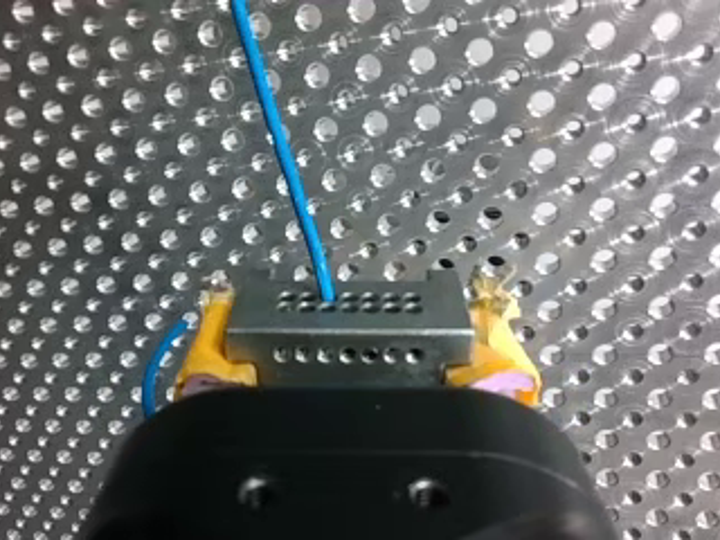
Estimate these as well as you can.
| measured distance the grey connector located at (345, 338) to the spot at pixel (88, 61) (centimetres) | 21.2 |
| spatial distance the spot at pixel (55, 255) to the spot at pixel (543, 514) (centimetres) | 29.1 |
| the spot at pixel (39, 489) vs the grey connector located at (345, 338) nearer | grey connector located at (345, 338) |
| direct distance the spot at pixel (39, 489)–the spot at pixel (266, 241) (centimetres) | 21.4 |
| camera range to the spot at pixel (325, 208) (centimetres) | 27.1 |
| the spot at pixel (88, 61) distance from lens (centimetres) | 27.5 |
